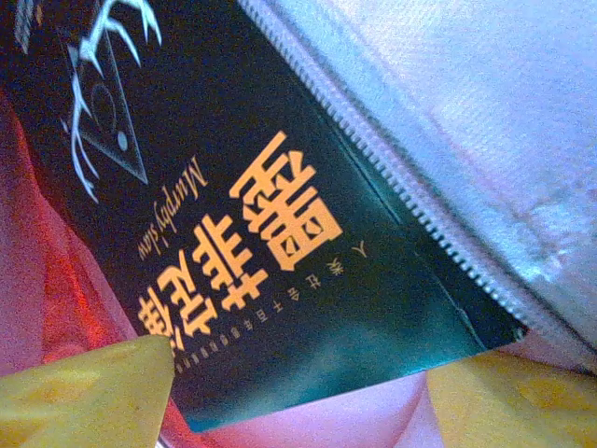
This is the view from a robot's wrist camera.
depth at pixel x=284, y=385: 103mm
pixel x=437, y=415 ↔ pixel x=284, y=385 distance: 40mm
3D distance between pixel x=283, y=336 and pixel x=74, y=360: 48mm
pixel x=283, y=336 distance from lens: 97mm
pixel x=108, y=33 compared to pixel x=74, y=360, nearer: Pixel x=74, y=360
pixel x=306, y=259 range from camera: 85mm
